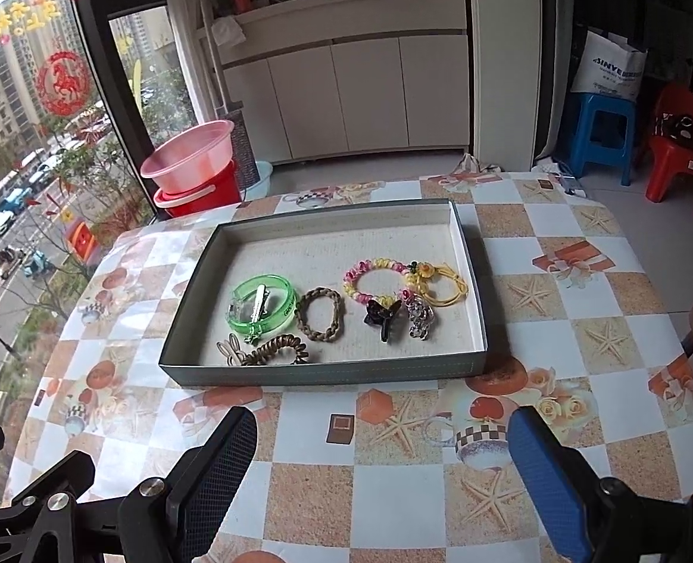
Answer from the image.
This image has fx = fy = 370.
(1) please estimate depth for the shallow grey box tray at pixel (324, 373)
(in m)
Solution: 0.285 m.
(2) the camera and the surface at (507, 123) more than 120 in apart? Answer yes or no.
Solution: No.
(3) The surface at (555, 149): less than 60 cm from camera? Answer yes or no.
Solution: No.
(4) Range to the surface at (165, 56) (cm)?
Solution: 135.4 cm.
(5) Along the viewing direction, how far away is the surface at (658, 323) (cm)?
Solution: 27.0 cm.
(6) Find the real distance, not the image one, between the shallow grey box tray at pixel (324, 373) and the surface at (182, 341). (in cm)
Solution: 16.1 cm.
